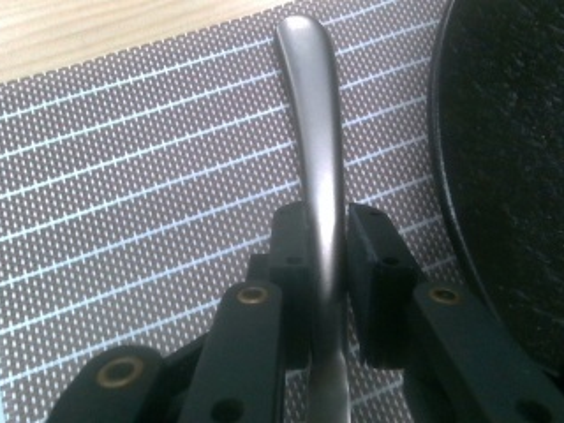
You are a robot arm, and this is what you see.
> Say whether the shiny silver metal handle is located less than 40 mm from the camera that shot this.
no
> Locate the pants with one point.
I don't see any pants in this image.
